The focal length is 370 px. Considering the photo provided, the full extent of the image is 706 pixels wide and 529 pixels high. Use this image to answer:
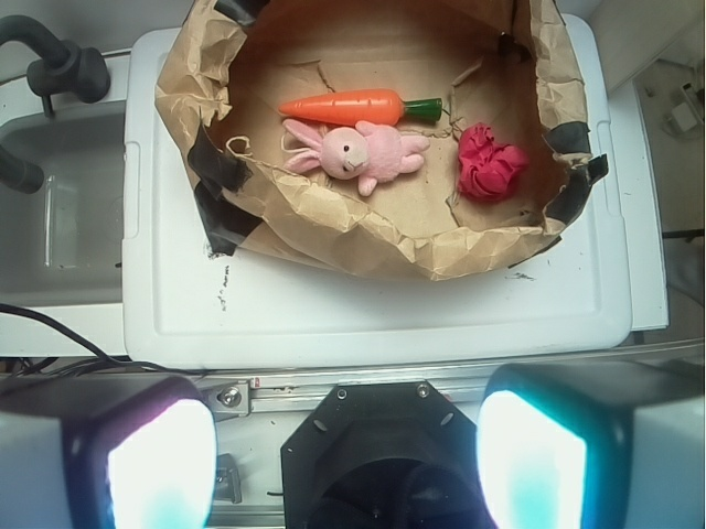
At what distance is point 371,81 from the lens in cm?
31.8

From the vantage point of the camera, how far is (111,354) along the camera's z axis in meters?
0.32

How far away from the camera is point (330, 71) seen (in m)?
0.32

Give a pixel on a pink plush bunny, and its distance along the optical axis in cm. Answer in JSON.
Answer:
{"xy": [355, 151], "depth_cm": 28.0}

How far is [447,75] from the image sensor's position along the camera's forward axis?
316 millimetres

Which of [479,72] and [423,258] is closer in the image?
[423,258]

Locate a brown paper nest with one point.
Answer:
[353, 237]

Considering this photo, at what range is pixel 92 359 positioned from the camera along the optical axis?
322 mm

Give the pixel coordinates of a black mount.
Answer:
(375,453)

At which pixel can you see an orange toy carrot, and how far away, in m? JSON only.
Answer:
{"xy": [348, 106], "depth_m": 0.291}

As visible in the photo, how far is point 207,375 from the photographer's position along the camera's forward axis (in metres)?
0.32

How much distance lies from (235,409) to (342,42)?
1.102 ft

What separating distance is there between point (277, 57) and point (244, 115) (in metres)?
0.06

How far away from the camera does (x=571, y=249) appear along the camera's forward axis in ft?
1.00

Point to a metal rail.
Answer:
[330,381]

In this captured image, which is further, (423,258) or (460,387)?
(460,387)

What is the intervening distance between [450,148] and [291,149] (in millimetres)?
137

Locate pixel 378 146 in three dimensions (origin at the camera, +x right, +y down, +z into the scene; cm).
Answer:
(3.4, -9.7, 28.4)

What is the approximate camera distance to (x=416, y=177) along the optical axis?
12.17 inches

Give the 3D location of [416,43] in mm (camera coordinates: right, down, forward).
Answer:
(73, -203, 317)

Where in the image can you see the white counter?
(364, 309)

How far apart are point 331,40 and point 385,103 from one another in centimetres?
8.3

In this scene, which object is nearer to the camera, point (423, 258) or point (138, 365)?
point (423, 258)
